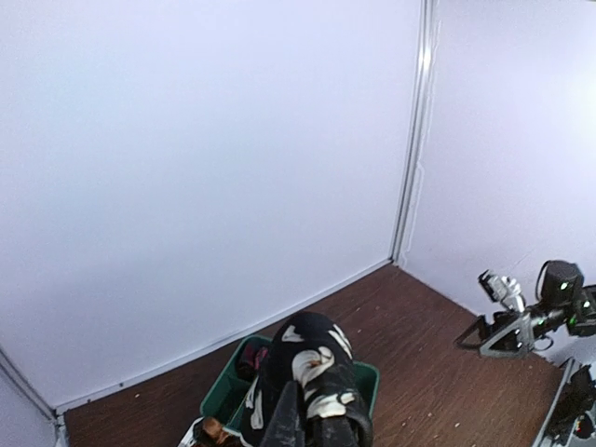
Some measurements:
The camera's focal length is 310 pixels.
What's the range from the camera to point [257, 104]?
23 inches
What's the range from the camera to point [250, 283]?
30 inches
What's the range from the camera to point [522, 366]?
26 inches
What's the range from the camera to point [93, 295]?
20 inches
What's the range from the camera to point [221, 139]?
23 inches
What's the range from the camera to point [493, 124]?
28 inches
